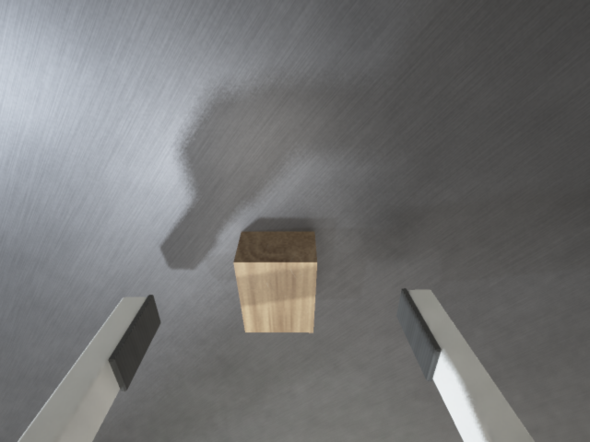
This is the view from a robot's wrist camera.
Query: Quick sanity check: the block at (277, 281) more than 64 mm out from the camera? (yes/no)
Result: yes
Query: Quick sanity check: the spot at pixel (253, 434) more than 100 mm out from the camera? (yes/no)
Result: yes
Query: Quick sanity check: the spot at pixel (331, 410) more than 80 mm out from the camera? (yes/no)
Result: yes
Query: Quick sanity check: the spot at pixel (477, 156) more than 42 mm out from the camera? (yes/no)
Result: yes
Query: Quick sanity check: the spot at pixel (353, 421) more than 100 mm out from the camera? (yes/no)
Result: yes
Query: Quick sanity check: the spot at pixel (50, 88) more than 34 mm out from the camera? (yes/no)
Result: yes
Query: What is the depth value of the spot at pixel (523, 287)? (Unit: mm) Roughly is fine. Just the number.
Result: 122
